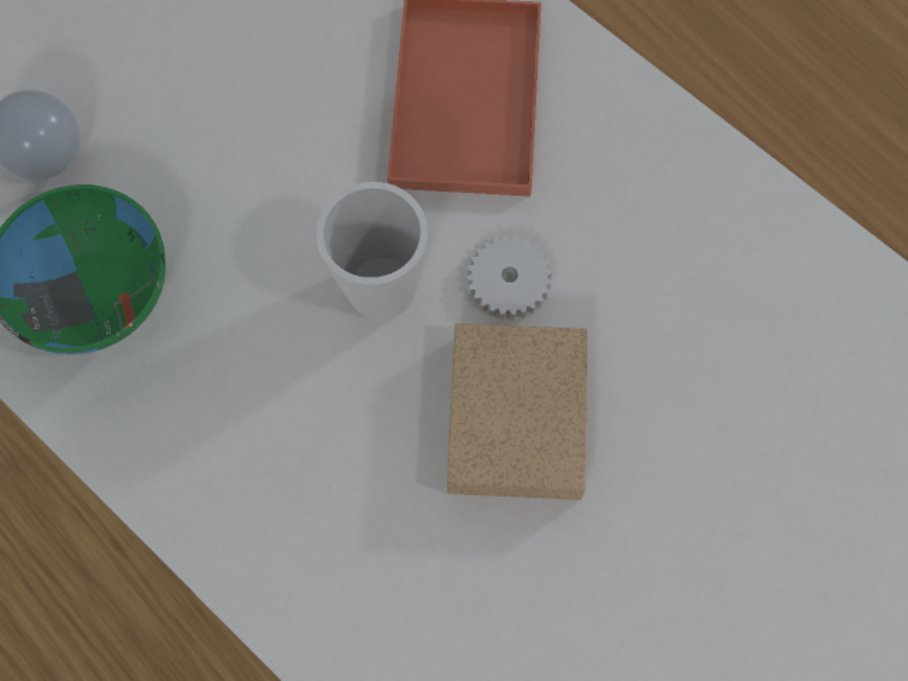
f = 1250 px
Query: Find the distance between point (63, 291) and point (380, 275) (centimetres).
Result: 14.9
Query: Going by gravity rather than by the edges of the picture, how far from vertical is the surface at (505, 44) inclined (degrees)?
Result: 90
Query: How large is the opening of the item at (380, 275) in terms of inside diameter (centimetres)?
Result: 4.1
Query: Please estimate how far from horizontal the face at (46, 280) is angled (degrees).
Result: 33
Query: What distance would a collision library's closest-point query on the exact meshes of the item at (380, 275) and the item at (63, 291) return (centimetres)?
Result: 7.5
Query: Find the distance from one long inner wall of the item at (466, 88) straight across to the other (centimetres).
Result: 6.6
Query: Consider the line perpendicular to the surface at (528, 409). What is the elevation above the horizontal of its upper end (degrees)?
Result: 90
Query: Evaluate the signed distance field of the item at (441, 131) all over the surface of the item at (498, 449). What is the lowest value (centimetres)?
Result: 7.4
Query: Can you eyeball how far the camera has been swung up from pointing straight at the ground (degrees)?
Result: 19
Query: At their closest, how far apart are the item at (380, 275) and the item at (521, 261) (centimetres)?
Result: 2.3
